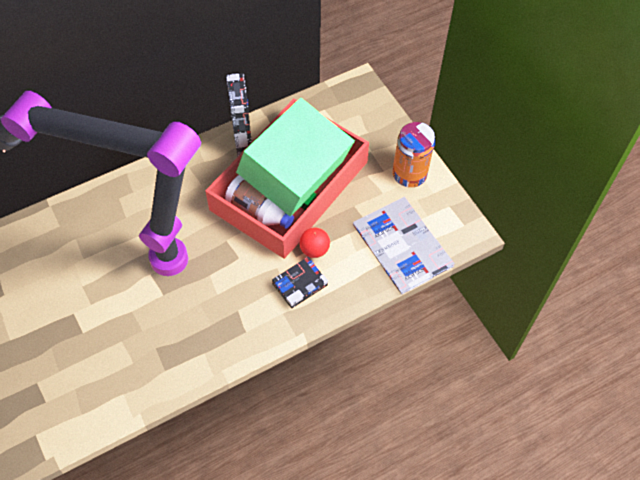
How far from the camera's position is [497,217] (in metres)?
2.275

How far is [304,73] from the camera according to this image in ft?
7.633

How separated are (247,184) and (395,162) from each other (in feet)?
1.036

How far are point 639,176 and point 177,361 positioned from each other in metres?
1.997

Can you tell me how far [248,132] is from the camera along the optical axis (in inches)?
70.18

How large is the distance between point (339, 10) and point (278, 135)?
1.812 meters

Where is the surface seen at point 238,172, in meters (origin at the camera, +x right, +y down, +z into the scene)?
(-0.166, -0.137, 1.719)

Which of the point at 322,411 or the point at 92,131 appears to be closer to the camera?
the point at 92,131

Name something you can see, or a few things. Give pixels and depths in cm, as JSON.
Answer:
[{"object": "box", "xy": [239, 112], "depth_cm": 172.0}, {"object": "bottle", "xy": [256, 204], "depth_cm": 172.3}]

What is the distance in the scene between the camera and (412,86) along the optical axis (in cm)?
316.4

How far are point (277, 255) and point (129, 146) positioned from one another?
488mm

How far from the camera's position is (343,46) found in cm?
325.9

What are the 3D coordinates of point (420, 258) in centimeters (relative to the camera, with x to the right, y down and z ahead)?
(20.5, 3.8, 172.6)

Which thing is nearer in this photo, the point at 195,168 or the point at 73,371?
the point at 73,371

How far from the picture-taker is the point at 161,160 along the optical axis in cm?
130.8

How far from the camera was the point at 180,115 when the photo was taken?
7.223 ft

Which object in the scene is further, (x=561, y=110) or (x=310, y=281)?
(x=561, y=110)

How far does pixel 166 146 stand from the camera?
4.256 feet
